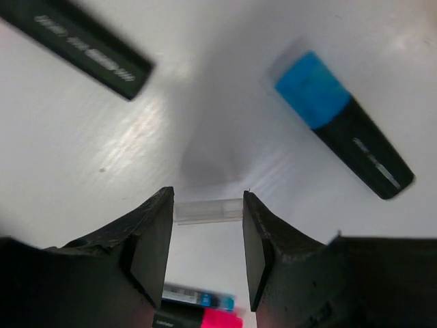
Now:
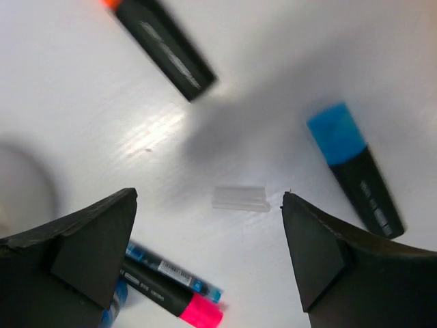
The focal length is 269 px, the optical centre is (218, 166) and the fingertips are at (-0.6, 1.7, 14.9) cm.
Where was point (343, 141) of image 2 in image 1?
[322, 97]
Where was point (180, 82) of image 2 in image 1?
[111, 80]
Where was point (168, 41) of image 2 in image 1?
[78, 33]
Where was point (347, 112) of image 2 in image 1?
[318, 61]
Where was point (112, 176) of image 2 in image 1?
[71, 213]
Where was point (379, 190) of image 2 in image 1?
[377, 142]
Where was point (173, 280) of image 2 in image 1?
[177, 302]
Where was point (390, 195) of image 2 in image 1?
[389, 144]
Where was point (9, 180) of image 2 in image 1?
out of view
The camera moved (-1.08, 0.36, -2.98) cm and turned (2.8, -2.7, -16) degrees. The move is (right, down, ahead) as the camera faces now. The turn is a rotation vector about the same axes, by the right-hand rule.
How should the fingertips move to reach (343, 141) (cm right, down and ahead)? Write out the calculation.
Same point in image 1: (322, 97)
Lens distortion: small
With the camera's turn undone = (322, 97) rotated by (-2.8, 2.7, 16) degrees = (349, 143)
Disparity in x = 349 - 343 = 6 px, too small to triangulate
Depth ≈ 16.5 cm
Right of the camera = (x - centre x) · depth / focal length = (343 - 218) · 16.5 / 269 = 7.7 cm
Down from the camera = (y - centre y) · depth / focal length = (141 - 166) · 16.5 / 269 = -1.5 cm
From the fingertips = (right, down, depth) - fingertips = (7.7, -1.5, 16.5) - (-0.6, 1.7, 14.9) = (8.3, -3.2, 1.6) cm
Is that point where the fingertips would close? no
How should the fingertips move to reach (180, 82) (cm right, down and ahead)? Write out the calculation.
Same point in image 1: (111, 80)
Lens distortion: small
With the camera's turn undone = (111, 80) rotated by (-2.8, 2.7, 16) degrees = (152, 72)
Disparity in x = 152 - 180 = -28 px
Pixels from centre = 152 - 218 = -66 px
Depth = (focal length · move right - pixels from centre · move ahead) / disparity = (269 · (-1.08) - (-66) · (-2.98)) / (-28) = (-290.52 - 196.68) / (-28) = -487.2 / (-28) = 17.4 cm
Right of the camera = (x - centre x) · depth / focal length = (180 - 218) · 17.4 / 269 = -2.5 cm
Down from the camera = (y - centre y) · depth / focal length = (82 - 166) · 17.4 / 269 = -5.4 cm
From the fingertips = (right, down, depth) - fingertips = (-2.5, -5.4, 17.4) - (-0.6, 1.7, 14.9) = (-1.9, -7.1, 2.5) cm
Is that point where the fingertips would close? no
